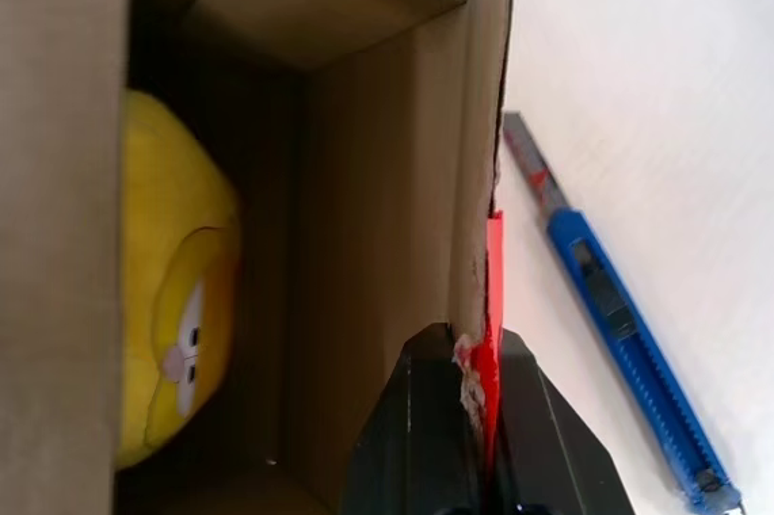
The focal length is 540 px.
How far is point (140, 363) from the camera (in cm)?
9.7
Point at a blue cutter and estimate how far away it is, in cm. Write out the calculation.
Location: (622, 342)
Edges: (600, 334), (639, 312)
Size in pixels = √((639 − 600)² + (334 − 312)²) = 45 px
Actual size ≈ 1.5 cm
Distance = focal length × actual size ÷ size in pixels = 540 × 1.5 ÷ 45 = 18.0 cm
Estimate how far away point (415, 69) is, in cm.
10.5
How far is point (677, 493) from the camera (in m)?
0.190
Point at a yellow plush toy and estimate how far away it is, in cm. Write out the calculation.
Location: (168, 285)
Edges: (176, 432), (183, 125)
Size in pixels = √((183 − 176)² + (432 − 125)²) = 307 px
Actual size ≈ 6.3 cm
Distance = focal length × actual size ÷ size in pixels = 540 × 6.3 ÷ 307 = 11.1 cm
